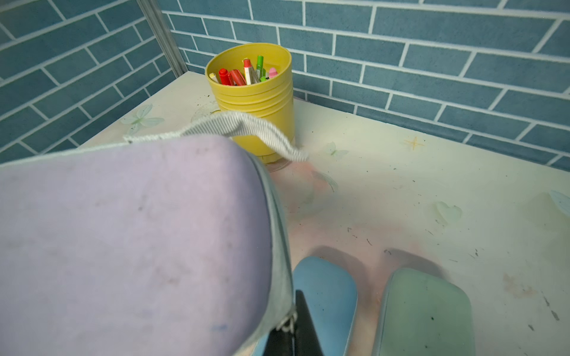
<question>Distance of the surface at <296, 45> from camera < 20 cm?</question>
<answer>no</answer>
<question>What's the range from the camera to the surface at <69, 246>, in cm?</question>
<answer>It's 6.3 cm away.</answer>
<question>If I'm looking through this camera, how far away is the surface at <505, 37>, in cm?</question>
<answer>Somewhere near 27.3 cm.</answer>
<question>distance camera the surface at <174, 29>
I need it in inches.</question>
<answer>Roughly 22.3 in.</answer>
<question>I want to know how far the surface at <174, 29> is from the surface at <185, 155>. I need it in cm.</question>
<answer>Approximately 69.7 cm.</answer>
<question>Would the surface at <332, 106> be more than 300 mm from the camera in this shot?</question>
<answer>yes</answer>
